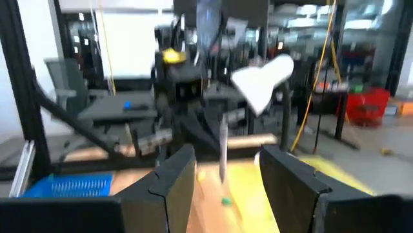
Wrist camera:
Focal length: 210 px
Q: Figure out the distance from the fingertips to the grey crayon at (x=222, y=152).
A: Roughly 147 mm.
